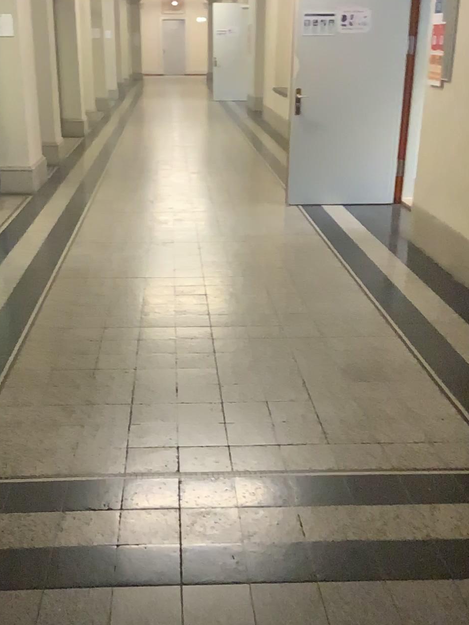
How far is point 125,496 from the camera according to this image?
2.73 m

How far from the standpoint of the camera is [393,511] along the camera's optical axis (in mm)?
2681

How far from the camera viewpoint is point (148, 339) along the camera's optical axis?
4.18 metres

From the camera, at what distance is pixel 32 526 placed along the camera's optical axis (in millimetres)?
2549

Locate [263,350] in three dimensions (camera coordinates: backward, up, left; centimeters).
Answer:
(-405, -20, -15)

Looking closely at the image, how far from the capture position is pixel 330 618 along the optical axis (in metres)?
2.16

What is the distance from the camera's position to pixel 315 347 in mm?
4102

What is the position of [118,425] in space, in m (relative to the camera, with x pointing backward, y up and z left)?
(-3.24, -0.47, 0.48)

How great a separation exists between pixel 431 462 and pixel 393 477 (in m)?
0.19

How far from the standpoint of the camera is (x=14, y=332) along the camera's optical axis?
14.0 ft

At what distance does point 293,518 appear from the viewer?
8.63 ft

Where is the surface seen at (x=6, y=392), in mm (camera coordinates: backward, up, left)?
(-3525, -360, 1032)

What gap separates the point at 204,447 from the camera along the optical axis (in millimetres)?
3083
